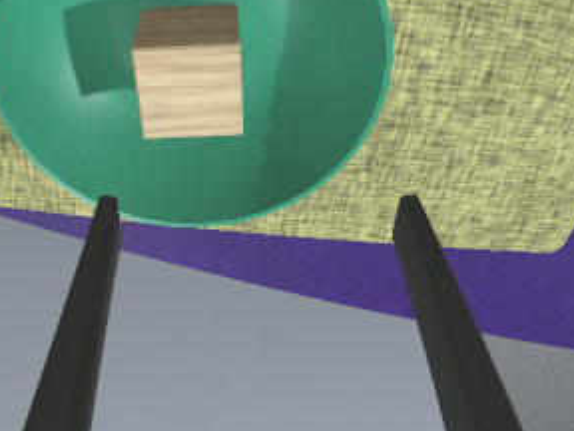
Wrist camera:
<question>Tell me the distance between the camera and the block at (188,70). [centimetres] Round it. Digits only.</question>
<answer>25</answer>
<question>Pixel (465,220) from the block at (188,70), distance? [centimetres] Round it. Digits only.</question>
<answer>22</answer>
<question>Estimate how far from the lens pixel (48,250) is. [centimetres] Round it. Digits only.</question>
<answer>80</answer>
